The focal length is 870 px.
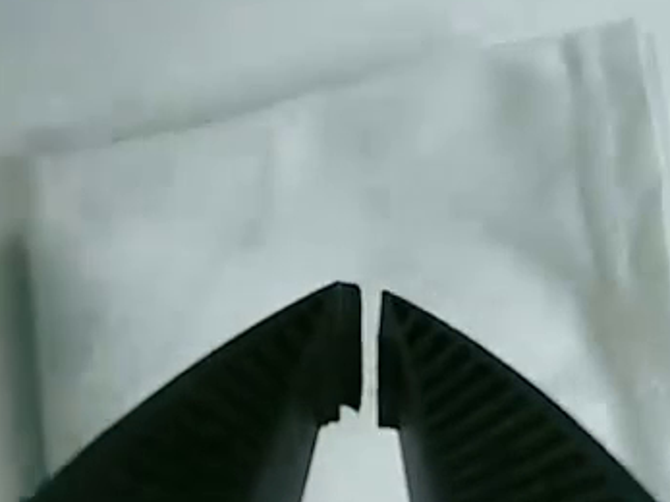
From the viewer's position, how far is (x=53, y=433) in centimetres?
25.0

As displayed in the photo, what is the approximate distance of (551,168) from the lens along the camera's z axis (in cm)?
26.7

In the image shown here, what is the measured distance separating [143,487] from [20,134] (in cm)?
19.6

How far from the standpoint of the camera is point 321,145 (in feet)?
0.878

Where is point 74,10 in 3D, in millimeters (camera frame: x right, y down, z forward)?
(-81, -75, 274)

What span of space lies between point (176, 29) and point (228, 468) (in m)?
0.203

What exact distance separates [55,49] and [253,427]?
20.2 cm

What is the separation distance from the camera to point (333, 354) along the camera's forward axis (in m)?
0.126

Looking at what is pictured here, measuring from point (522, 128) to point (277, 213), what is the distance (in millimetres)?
81

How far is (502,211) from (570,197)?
0.022 m

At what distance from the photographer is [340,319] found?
0.129 m

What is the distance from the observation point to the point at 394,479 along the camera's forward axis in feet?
0.822

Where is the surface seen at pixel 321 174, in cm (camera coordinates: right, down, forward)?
(-0.4, -2.3, 26.6)

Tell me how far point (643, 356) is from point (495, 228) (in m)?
0.059

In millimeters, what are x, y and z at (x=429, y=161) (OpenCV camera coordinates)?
(29, -28, 267)

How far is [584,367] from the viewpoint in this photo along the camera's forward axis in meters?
0.258

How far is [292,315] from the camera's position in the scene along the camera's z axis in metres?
0.128

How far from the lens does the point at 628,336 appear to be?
0.851 ft
